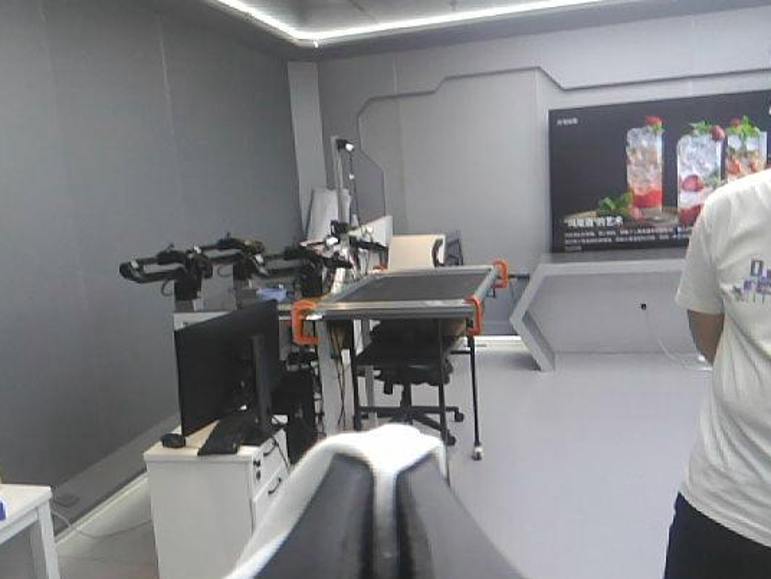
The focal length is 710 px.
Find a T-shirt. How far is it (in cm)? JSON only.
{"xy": [758, 258], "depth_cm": 125.4}
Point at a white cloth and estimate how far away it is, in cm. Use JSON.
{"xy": [400, 454], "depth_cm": 11.5}
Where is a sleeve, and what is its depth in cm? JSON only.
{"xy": [696, 294], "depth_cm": 143.9}
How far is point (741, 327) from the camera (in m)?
1.292
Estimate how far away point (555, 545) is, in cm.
289.9
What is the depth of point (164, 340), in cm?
408.3
